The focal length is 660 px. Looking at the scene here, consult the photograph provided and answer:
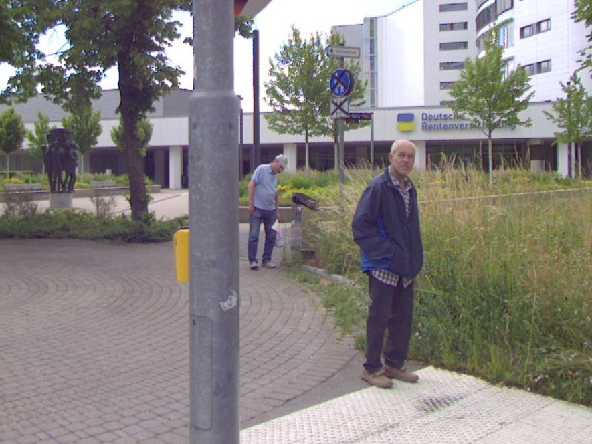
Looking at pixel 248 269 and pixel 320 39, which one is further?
pixel 320 39

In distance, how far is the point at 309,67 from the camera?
85.1 ft

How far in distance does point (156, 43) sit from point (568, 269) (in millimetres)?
10606

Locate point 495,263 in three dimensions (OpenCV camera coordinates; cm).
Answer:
(163, 32, 599)

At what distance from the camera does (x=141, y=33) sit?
14.3m

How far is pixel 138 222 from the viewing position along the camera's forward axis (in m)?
13.3

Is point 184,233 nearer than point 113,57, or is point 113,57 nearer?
point 184,233

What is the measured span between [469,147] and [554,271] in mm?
53493

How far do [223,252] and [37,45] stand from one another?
8.34 metres

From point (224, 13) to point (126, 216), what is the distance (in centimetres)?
1449

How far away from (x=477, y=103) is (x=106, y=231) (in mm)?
19237

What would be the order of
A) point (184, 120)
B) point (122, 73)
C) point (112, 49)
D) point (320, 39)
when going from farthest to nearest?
point (184, 120) > point (320, 39) > point (122, 73) > point (112, 49)

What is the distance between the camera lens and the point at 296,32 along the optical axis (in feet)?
88.6

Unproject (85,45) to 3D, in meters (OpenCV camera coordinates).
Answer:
(-4.11, -3.32, 12.41)

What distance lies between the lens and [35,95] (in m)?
16.6

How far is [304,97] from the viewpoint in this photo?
27790 millimetres

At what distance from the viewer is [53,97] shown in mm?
14379

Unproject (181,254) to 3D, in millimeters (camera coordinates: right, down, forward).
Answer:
(-1995, 544, 11434)

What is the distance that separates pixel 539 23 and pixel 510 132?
14.8 metres

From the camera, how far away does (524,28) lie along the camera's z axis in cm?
6102

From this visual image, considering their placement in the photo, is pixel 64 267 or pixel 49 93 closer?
pixel 64 267

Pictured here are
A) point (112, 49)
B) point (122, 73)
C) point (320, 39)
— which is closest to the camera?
point (112, 49)

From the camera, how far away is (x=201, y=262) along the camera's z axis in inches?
416
